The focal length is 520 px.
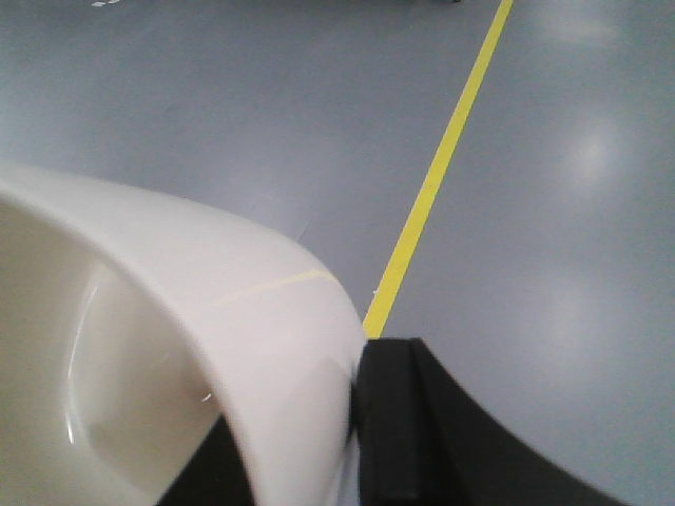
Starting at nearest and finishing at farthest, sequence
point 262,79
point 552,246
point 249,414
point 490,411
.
1. point 249,414
2. point 490,411
3. point 552,246
4. point 262,79

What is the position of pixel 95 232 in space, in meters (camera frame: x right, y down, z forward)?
(-0.042, -0.001, 0.091)

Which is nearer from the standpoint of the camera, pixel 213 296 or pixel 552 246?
pixel 213 296

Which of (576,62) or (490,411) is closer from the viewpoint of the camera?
(490,411)

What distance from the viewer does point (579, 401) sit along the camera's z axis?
3.724 ft

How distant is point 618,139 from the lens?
1.695 meters

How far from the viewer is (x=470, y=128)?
178.7cm

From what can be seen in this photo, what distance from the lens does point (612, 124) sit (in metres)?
1.749

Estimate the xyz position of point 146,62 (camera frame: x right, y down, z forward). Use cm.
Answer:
(-80.9, -73.6, 222.9)

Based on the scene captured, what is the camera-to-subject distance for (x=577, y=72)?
1.965 meters

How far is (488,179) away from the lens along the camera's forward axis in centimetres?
161.0

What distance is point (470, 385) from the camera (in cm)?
116.9

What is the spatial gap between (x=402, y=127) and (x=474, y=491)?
5.930 feet

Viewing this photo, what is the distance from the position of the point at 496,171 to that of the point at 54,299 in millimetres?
1597

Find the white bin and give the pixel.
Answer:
(159,317)

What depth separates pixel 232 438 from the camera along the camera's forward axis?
86mm

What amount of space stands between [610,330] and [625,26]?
1.510 meters

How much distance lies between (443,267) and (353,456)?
131.6 cm
